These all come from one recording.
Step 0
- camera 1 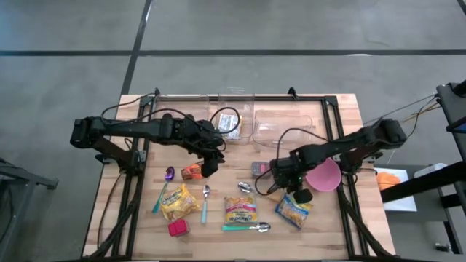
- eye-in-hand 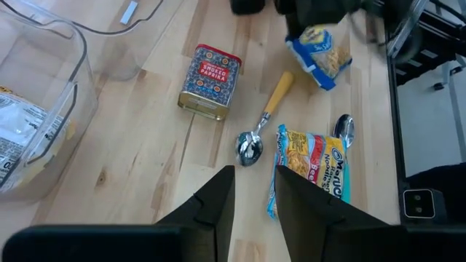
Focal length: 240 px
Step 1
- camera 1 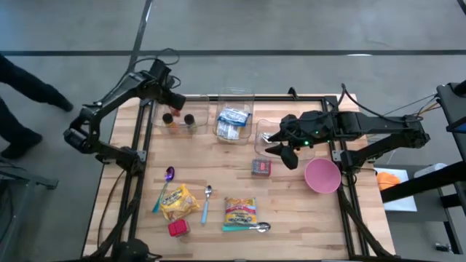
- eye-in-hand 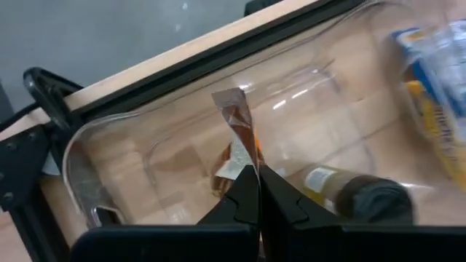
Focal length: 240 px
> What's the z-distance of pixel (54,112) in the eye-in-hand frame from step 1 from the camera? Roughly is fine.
Depth: 20 cm.
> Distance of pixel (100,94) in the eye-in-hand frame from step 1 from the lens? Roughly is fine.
About 23 cm.
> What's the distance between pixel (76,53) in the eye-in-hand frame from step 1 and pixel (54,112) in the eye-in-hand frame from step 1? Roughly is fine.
It's about 109 cm.
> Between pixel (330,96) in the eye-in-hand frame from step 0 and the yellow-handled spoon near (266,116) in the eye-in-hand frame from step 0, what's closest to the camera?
The closer one is the yellow-handled spoon near (266,116) in the eye-in-hand frame from step 0.
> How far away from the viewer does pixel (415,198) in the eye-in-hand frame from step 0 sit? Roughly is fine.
The depth is 36 cm.
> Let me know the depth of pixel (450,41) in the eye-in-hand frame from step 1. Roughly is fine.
22 cm from the camera.
